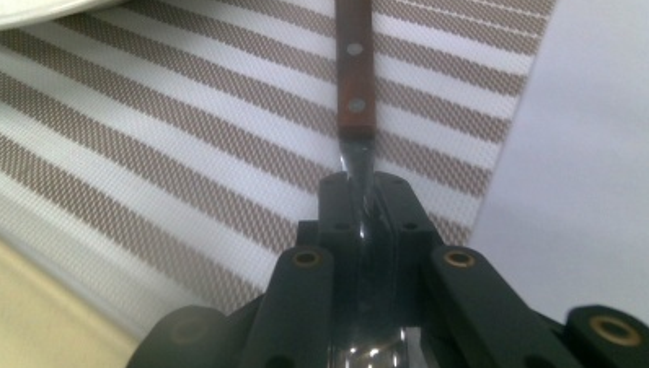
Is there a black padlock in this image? Nope
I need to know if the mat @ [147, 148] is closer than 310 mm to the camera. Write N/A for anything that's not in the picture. Yep
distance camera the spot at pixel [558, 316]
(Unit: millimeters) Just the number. 95
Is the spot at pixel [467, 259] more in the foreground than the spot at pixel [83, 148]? Yep
